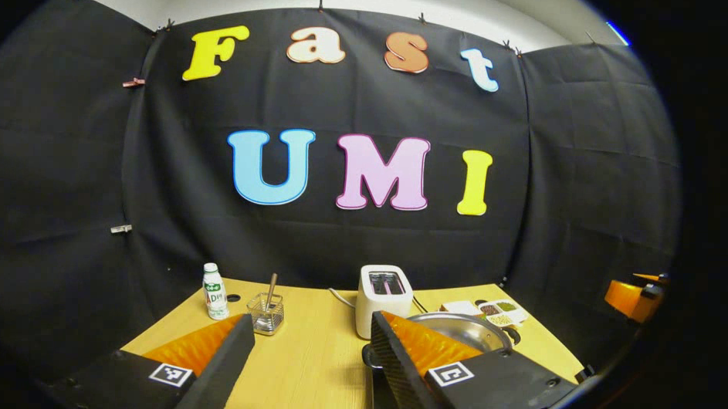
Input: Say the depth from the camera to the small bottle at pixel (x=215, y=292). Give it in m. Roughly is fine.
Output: ~0.54 m.
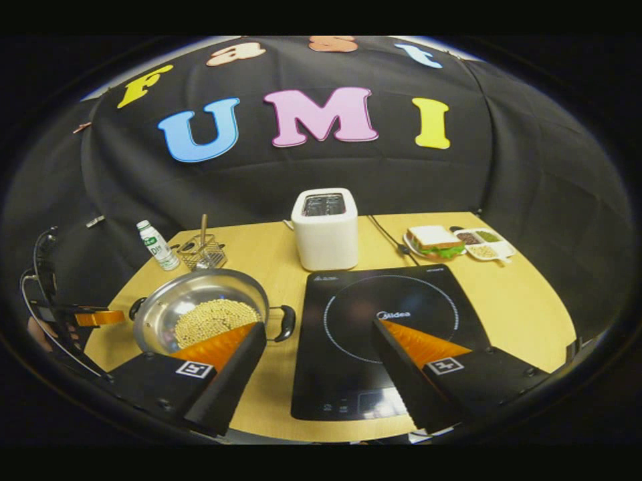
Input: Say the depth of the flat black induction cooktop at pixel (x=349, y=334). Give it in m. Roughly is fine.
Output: ~0.24 m.
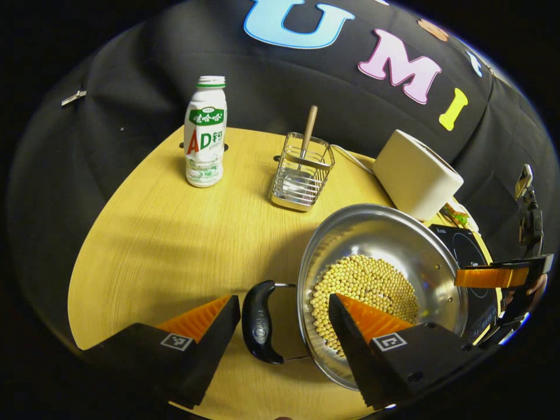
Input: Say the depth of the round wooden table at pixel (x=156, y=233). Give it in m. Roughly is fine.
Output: ~0.21 m.
